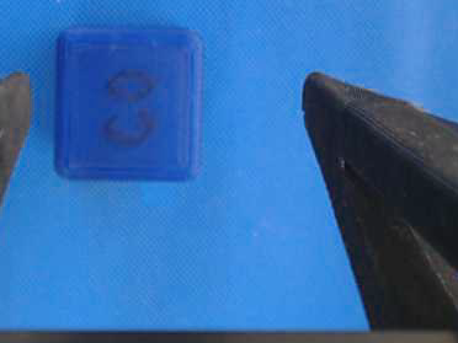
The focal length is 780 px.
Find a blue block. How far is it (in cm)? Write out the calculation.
Location: (128, 103)
Edge pixels: (128, 27), (128, 180)
Size in the image = 180 - 27 = 153 px
True size: about 3.9 cm
Distance from the camera = focal length * true size / size in the image = 780 * 3.9 / 153 = 19.9 cm
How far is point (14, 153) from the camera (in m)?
0.159
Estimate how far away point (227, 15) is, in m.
0.241
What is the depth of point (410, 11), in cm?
24.5
